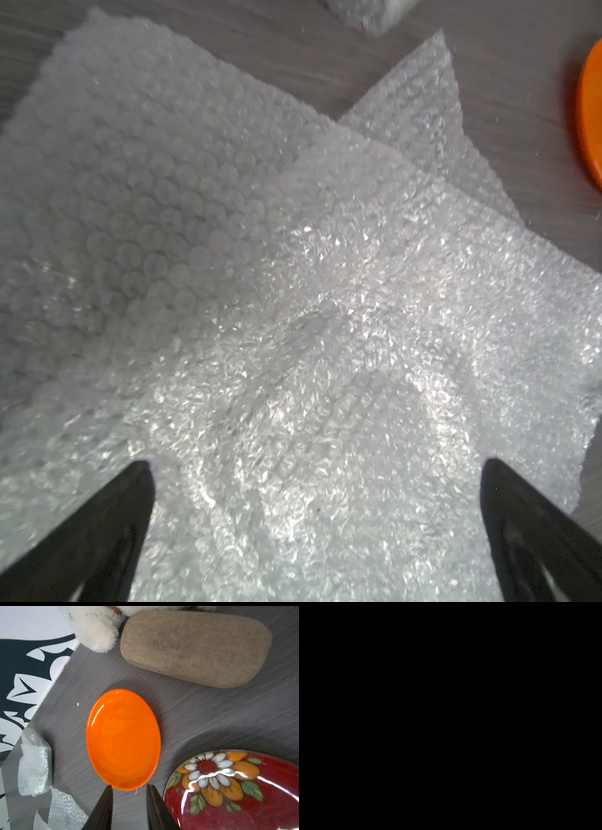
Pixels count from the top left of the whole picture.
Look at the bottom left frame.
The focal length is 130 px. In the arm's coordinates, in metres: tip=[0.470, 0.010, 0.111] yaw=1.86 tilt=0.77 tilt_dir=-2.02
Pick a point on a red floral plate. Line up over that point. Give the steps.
Red floral plate: pixel (250, 790)
Spot straight below the gripper: (177, 758)
Gap right in the picture ~ 0.075 m
Gap up in the picture ~ -0.014 m
Picture right, in the arm's axes = (cos(yaw), sin(yaw)) = (cos(1.86), sin(1.86)) = (-0.285, 0.958)
Picture up, in the arm's axes = (-sin(yaw), cos(yaw)) = (-0.958, -0.285)
Move = gap right * picture right + gap up * picture up = 0.075 * (-0.285, 0.958) + (-0.014) * (-0.958, -0.285) = (-0.008, 0.076) m
Goal = tip + move = (0.470, 0.010) + (-0.008, 0.076) = (0.462, 0.086) m
Length of the move = sqrt((-0.008)**2 + 0.076**2) = 0.076 m
Lined up already (within 0.02 m)? 0.076 >= 0.02, so no
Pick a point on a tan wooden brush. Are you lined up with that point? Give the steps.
Tan wooden brush: pixel (196, 648)
Spot straight below the gripper: (177, 758)
Gap right in the picture ~ 0.032 m
Gap up in the picture ~ 0.119 m
Picture right, in the arm's axes = (cos(yaw), sin(yaw)) = (cos(1.86), sin(1.86)) = (-0.285, 0.958)
Picture up, in the arm's axes = (-sin(yaw), cos(yaw)) = (-0.958, -0.285)
Move = gap right * picture right + gap up * picture up = 0.032 * (-0.285, 0.958) + 0.119 * (-0.958, -0.285) = (-0.123, -0.003) m
Goal = tip + move = (0.470, 0.010) + (-0.123, -0.003) = (0.347, 0.007) m
Length of the move = sqrt((-0.123)**2 + (-0.003)**2) = 0.123 m
Lined up (within 0.02 m)? 0.123 >= 0.02, so no
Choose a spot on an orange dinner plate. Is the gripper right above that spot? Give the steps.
Orange dinner plate: pixel (123, 739)
Spot straight below the gripper: (177, 758)
Gap right in the picture ~ -0.088 m
Gap up in the picture ~ 0.019 m
Picture right, in the arm's axes = (cos(yaw), sin(yaw)) = (cos(1.86), sin(1.86)) = (-0.285, 0.958)
Picture up, in the arm's axes = (-sin(yaw), cos(yaw)) = (-0.958, -0.285)
Move = gap right * picture right + gap up * picture up = -0.088 * (-0.285, 0.958) + 0.019 * (-0.958, -0.285) = (0.007, -0.090) m
Goal = tip + move = (0.470, 0.010) + (0.007, -0.090) = (0.477, -0.080) m
Length of the move = sqrt(0.007**2 + (-0.090)**2) = 0.090 m
Lined up (within 0.02 m)? 0.090 >= 0.02, so no
